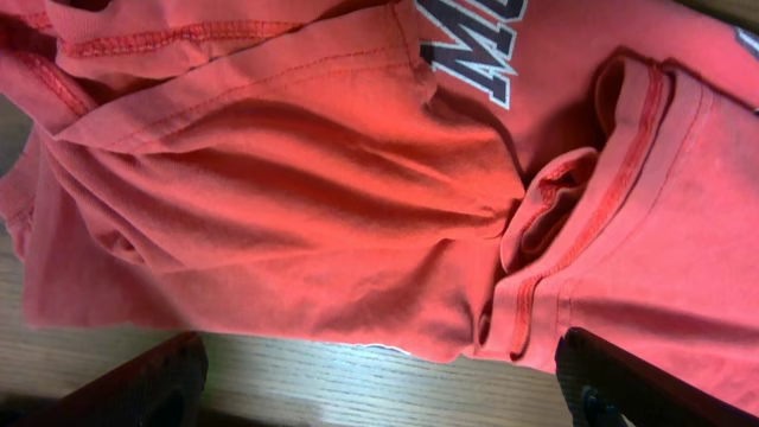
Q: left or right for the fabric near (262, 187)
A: left
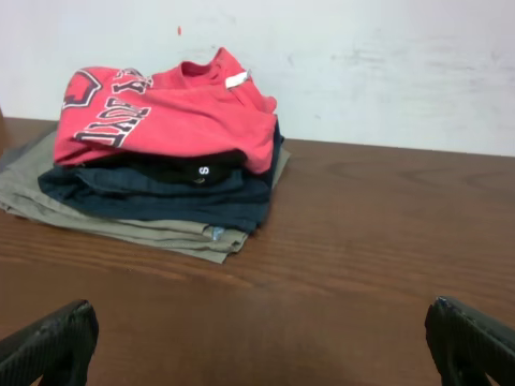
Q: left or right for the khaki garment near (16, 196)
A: left
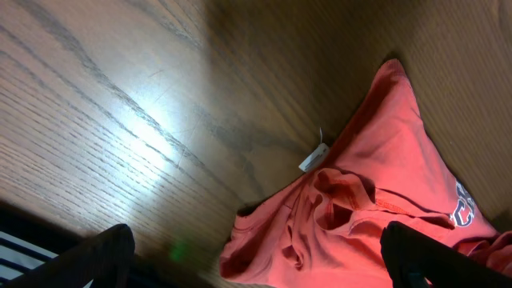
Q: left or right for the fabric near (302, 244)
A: right
